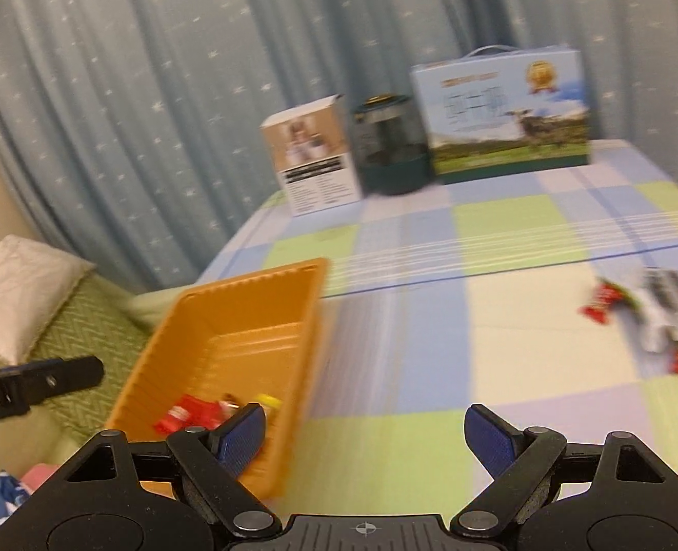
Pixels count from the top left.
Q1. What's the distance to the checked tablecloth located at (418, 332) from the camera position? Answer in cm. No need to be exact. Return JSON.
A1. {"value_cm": 38}

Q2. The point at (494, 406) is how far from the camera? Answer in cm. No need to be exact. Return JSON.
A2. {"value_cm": 28}

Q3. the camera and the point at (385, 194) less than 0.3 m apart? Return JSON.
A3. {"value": false}

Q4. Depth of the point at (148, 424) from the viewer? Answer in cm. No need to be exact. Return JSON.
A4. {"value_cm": 35}

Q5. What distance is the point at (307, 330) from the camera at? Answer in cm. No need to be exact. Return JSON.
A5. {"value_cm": 33}

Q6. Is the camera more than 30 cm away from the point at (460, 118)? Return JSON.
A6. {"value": true}

